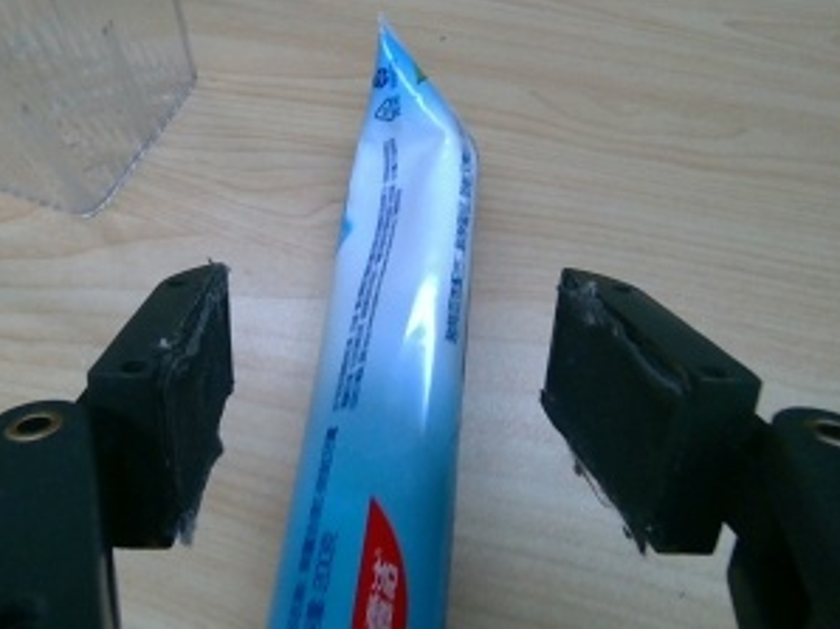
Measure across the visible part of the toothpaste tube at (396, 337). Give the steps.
Real span ≈ 3.5 cm
Opposite edges: (328, 325), (464, 350)
Span in pixels = √((464 − 328)² + (350 − 325)²) = 138 px
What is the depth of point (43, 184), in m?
0.20
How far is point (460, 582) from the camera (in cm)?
15.1
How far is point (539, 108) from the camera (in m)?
0.23
